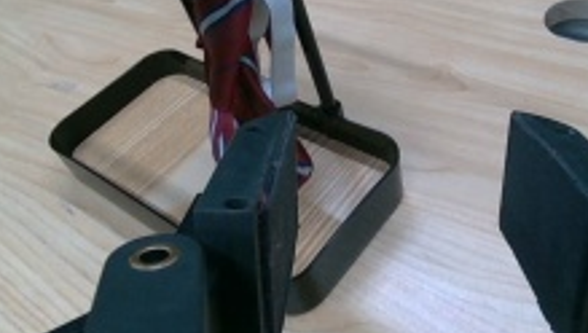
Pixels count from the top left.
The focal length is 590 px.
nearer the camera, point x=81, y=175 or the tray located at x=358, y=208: tray located at x=358, y=208
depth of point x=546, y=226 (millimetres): 85
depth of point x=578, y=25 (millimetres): 364
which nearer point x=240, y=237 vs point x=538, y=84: point x=240, y=237
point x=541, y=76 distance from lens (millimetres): 333
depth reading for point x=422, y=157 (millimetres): 315
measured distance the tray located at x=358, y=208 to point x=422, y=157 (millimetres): 69
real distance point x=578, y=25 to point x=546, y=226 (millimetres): 333
